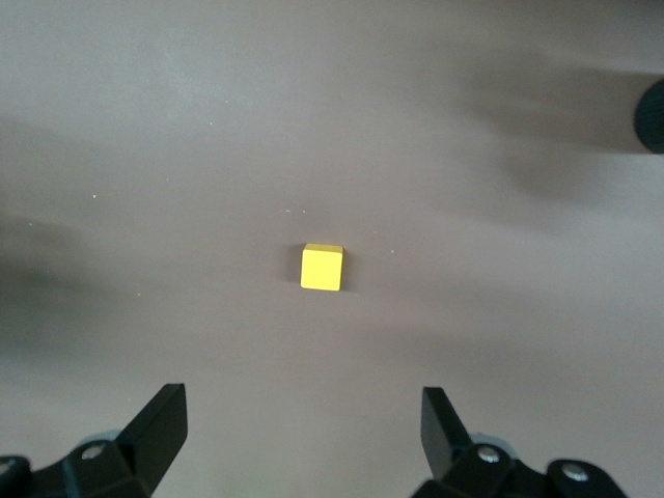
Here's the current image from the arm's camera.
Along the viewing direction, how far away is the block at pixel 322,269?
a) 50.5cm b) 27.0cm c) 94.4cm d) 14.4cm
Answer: a
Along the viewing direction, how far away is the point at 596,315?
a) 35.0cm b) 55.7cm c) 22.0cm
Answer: b
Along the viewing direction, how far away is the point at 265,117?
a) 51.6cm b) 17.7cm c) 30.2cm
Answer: a
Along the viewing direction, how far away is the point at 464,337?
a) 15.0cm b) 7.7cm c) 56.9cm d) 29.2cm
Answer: c
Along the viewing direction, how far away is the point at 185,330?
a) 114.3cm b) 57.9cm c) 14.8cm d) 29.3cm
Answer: b
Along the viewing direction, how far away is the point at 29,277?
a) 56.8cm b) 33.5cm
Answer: a
